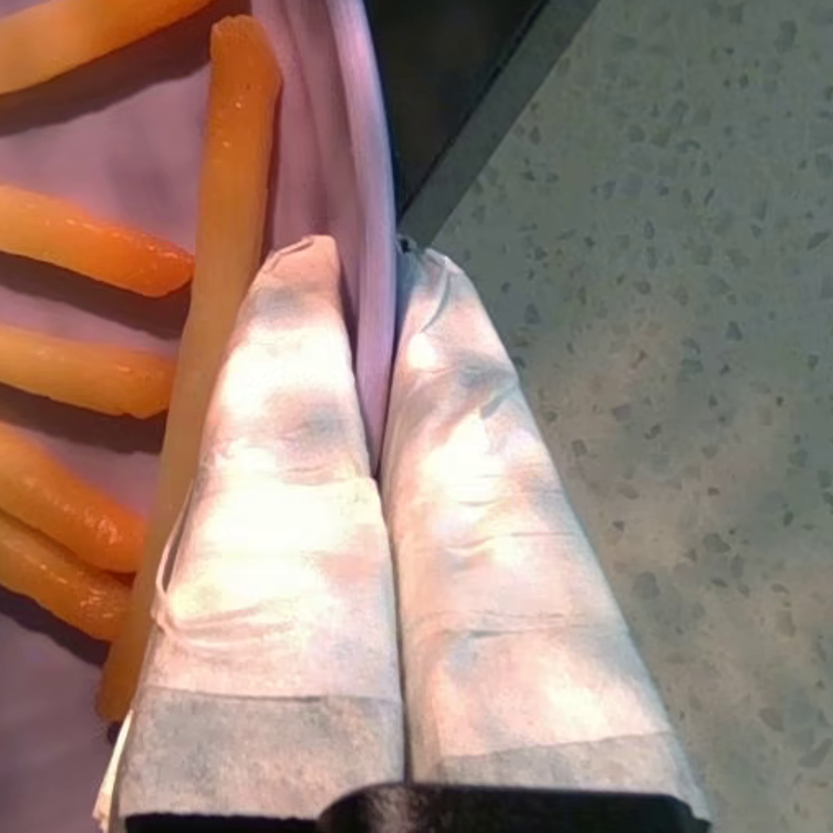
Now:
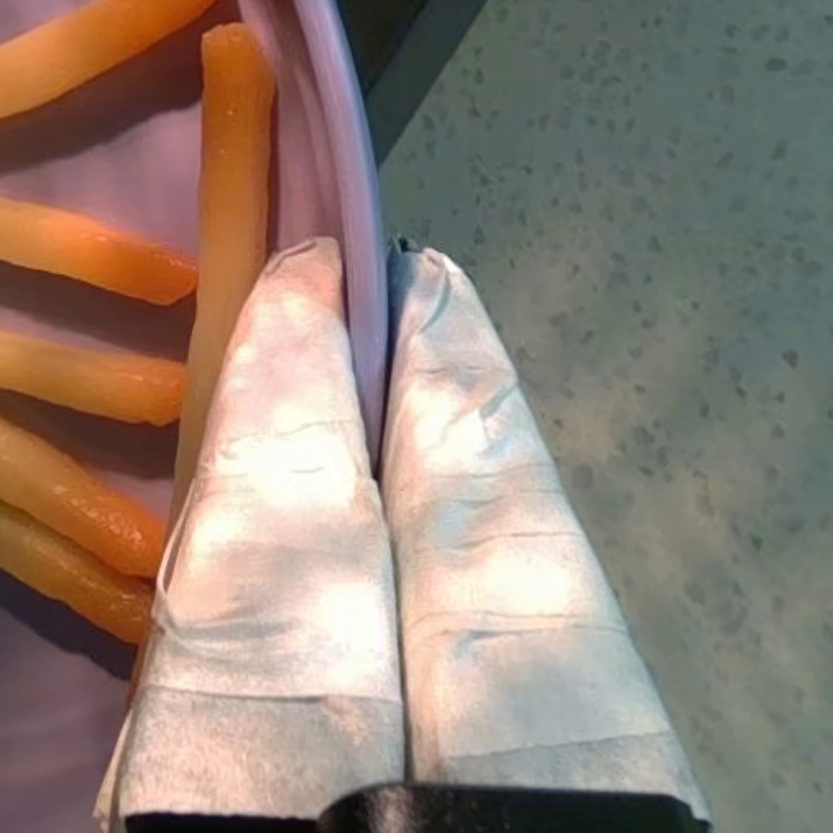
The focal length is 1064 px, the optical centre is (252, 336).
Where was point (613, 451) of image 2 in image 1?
[681, 558]
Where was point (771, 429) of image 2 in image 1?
out of view
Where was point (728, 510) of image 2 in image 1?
[812, 629]
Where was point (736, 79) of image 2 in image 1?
out of view
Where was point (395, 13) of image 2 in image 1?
[462, 85]
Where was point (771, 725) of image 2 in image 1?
out of view
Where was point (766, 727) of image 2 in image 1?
out of view
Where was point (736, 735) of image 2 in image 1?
out of view
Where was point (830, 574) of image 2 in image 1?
out of view
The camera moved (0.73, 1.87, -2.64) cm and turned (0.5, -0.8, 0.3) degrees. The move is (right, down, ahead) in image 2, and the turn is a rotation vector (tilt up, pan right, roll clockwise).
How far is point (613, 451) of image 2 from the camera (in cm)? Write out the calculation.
Match in image 1: (681, 558)
Lens distortion: small
Without the rotation = (681, 558) rotated by (-0.5, 0.8, -0.3) degrees = (700, 567)
Parallax in y = 567 - 451 = 116 px
Pixels from centre = 567 - 336 = 231 px
Depth = (focal length × move down - pixels from centre × move ahead) / parallax = (1064 × 1.87 - 231 × (-2.64)) / 116 = (1989.68 - (-609.84)) / 116 = 2599.52 / 116 = 22.4 cm
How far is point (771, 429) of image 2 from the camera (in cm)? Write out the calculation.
Match in image 1: out of view, so can't triangulate
Depth by eye ≈ 20.9 cm
